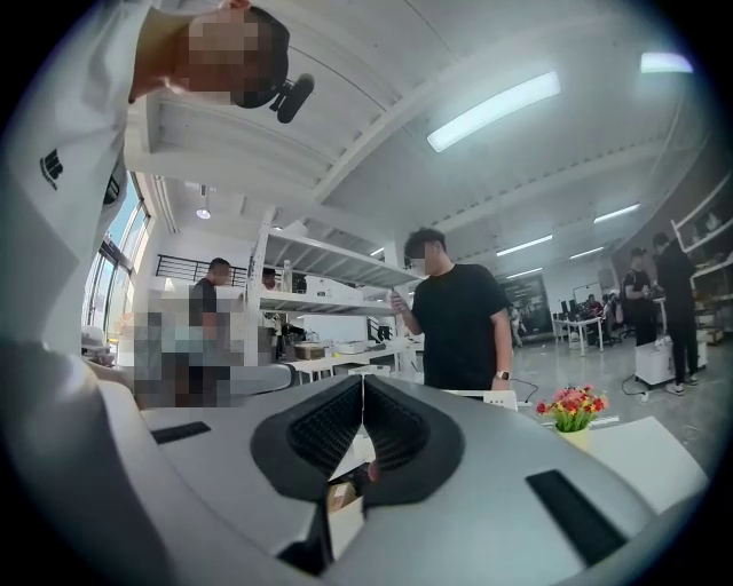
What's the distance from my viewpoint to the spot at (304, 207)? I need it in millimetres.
1969

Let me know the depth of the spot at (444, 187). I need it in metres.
2.009

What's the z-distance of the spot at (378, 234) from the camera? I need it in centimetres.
269.2

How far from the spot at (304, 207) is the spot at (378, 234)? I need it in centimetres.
122.1

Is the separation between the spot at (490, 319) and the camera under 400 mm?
no

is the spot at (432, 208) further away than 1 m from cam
yes

